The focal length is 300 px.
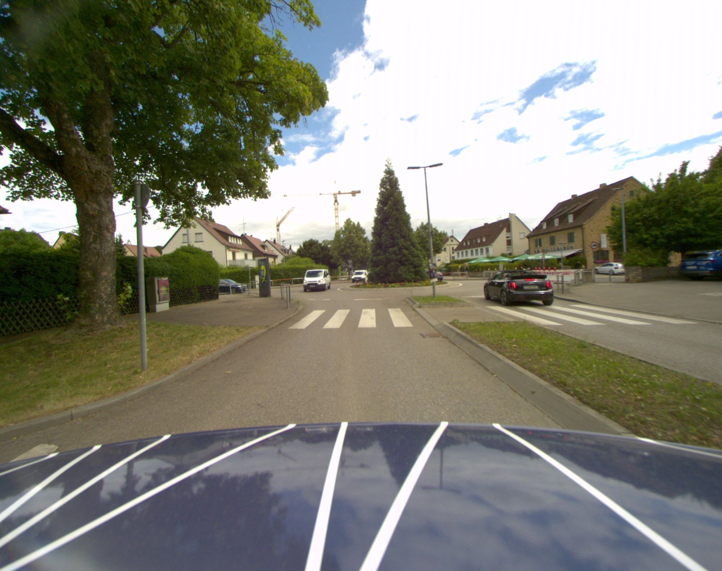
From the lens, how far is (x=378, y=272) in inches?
1083

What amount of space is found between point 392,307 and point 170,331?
830cm

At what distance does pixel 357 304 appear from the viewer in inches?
574

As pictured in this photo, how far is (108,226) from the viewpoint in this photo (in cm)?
649

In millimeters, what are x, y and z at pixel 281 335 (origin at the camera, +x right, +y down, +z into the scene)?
(-2236, 1369, 8097)

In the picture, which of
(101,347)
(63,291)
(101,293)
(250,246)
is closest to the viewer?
(101,347)

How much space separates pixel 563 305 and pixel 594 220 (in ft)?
120

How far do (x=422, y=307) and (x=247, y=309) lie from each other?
7.62m

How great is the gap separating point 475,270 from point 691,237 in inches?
998

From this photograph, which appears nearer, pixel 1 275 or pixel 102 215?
pixel 102 215

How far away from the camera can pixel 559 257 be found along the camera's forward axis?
41.6 m

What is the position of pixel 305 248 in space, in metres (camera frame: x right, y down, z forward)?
(-10.66, -6.97, 54.31)

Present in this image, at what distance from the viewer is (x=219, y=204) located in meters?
9.12

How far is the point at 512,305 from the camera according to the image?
42.0ft

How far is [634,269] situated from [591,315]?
1247 cm

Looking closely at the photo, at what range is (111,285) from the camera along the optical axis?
6.63 meters

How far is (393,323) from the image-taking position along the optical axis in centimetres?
934

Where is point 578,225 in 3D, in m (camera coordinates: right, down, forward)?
(28.97, -8.06, 41.20)

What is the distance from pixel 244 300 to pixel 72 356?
12.5 metres

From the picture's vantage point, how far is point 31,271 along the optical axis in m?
7.76

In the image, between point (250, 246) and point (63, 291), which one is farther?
point (250, 246)

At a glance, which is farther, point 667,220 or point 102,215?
point 667,220

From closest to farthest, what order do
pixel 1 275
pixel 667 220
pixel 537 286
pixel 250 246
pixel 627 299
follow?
pixel 1 275 → pixel 537 286 → pixel 627 299 → pixel 667 220 → pixel 250 246
